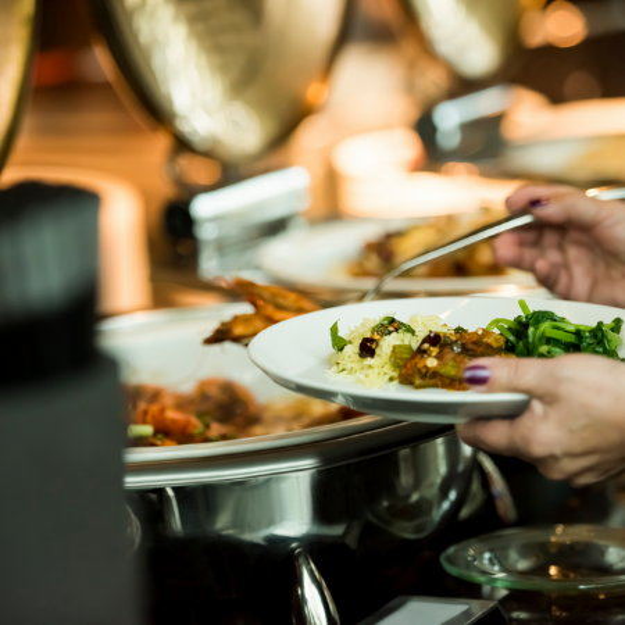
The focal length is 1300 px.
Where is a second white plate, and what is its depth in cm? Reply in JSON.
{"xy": [345, 247], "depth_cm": 166.6}
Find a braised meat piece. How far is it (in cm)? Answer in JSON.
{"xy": [264, 311], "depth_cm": 108.5}
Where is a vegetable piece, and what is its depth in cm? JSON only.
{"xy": [390, 327], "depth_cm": 97.3}
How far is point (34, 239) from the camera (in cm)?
153.9
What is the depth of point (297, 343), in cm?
98.3
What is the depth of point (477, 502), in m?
1.074
